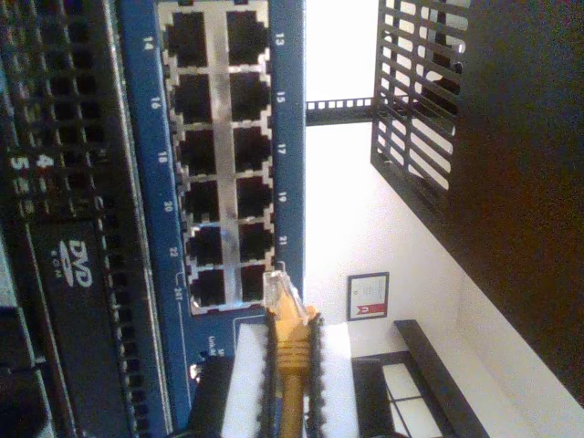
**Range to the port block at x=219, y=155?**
Approx. 148 millimetres

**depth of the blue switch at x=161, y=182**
Approx. 147 millimetres

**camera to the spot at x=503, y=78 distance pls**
Approx. 330 millimetres

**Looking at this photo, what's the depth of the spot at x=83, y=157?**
Approx. 130 millimetres

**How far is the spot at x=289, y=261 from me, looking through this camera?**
Approx. 166 millimetres

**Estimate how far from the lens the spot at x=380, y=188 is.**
Approx. 2676 millimetres

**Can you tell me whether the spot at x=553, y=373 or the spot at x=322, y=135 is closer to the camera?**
The spot at x=553, y=373

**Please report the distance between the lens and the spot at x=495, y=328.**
Approx. 2737 millimetres

